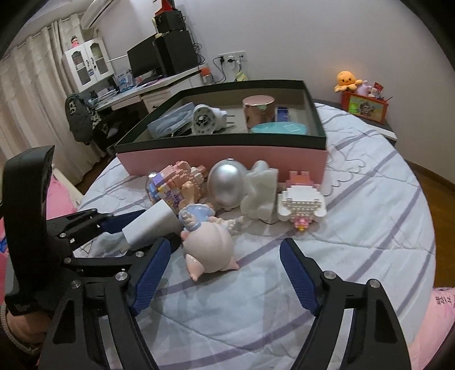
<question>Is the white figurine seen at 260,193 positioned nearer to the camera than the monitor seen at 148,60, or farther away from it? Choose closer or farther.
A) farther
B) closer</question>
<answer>B</answer>
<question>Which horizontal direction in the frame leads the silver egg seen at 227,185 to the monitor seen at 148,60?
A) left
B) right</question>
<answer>A</answer>
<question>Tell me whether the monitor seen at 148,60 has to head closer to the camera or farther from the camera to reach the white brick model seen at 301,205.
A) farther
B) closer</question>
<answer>B</answer>
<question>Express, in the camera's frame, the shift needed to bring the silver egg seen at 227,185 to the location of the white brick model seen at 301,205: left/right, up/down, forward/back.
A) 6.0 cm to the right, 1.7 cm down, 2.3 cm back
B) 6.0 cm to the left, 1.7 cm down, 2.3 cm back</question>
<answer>A</answer>
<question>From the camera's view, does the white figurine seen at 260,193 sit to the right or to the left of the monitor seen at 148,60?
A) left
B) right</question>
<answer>B</answer>
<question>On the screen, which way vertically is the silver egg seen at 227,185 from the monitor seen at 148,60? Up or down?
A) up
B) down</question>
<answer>B</answer>
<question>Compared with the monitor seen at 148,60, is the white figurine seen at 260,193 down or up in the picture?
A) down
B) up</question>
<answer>A</answer>
